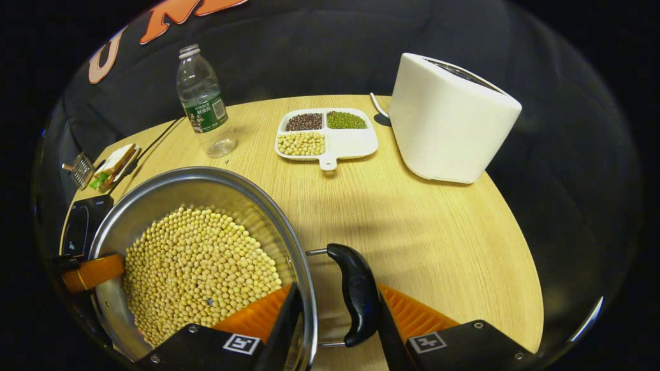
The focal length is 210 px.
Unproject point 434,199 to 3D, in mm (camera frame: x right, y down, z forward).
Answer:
(133, 19, 236)

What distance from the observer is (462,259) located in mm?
178

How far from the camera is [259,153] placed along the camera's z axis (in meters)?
0.312

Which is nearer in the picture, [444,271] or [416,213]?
[444,271]

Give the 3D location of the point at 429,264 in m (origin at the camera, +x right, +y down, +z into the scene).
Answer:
(0.102, 0.091, 0.178)

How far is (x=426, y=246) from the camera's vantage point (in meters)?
0.193

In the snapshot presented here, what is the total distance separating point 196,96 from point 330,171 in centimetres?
22.7

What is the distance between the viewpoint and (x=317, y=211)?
0.753ft

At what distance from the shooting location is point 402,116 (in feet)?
0.900

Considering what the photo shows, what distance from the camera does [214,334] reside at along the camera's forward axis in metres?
0.055

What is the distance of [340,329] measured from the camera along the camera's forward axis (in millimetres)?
136

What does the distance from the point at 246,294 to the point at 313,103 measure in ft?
1.434

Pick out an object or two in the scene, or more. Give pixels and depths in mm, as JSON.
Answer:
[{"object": "pot", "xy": [191, 186], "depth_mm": 176}]

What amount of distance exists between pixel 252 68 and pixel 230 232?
497 millimetres

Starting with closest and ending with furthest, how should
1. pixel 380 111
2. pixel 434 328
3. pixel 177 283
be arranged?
pixel 434 328
pixel 177 283
pixel 380 111

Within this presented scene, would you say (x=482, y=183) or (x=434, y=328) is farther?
(x=482, y=183)

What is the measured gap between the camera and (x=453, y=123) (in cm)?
17.8

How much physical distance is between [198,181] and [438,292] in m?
0.267
